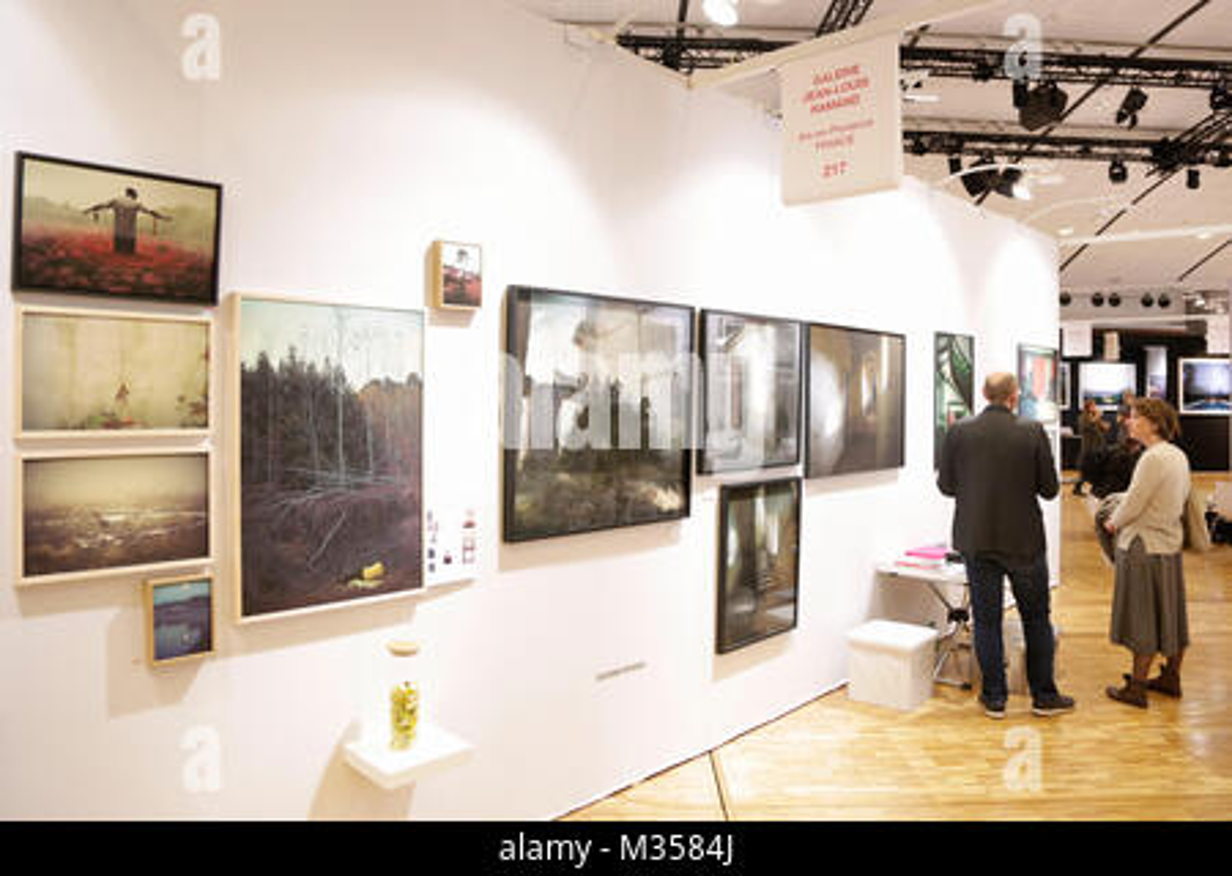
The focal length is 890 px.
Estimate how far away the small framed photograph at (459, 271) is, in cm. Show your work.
Edge pixels: (456, 241), (456, 310)
Real span ≈ 22.7 cm
Span in the image = 310 − 241 = 69 px
Distance from the camera = focal length × real span ÷ span in the image = 890 × 22.7 ÷ 69 = 292.8 cm
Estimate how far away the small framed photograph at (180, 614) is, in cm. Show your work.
Edge pixels: (179, 577), (179, 661)
Real span ≈ 21.7 cm
Span in the image = 661 − 577 = 84 px
Distance from the camera = focal length × real span ÷ span in the image = 890 × 21.7 ÷ 84 = 229.9 cm
